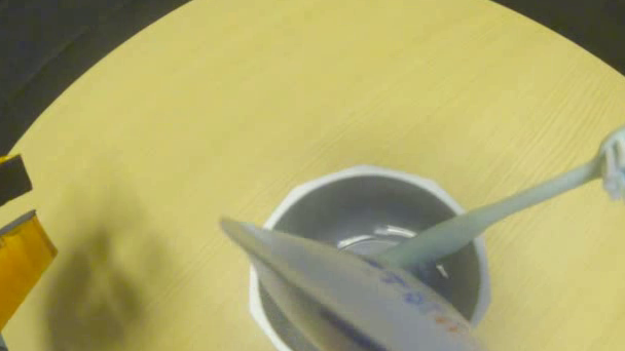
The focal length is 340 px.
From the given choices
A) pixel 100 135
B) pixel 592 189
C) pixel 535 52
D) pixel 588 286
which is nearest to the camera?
pixel 588 286

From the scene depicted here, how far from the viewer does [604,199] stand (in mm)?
186

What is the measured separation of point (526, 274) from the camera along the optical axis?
0.18 meters

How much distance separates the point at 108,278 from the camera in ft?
0.77

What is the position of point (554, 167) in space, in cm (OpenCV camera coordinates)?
(18.8, -1.4, 20.9)

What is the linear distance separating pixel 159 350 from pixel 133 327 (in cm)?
3.3

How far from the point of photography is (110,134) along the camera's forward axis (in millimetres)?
320

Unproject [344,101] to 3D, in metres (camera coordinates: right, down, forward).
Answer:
(0.026, -0.073, 0.277)

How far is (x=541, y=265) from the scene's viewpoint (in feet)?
0.58

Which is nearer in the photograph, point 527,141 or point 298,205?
point 298,205

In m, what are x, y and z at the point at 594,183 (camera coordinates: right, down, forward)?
(0.224, -0.003, 0.195)

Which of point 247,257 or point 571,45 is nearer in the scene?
point 247,257

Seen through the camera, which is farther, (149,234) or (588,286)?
(149,234)

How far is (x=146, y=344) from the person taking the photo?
202mm

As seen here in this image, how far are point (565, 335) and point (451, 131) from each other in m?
0.20

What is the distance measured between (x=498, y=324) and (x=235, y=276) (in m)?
0.18

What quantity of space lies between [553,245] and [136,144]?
1.242 feet

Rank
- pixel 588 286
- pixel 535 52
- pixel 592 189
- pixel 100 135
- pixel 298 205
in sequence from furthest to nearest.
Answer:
pixel 100 135 → pixel 535 52 → pixel 592 189 → pixel 588 286 → pixel 298 205

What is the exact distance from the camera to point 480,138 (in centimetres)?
23.5

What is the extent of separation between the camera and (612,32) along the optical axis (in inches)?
10.07

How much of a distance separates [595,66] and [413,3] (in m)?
0.24

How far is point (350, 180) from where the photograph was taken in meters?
0.13

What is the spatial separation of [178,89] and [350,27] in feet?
0.65
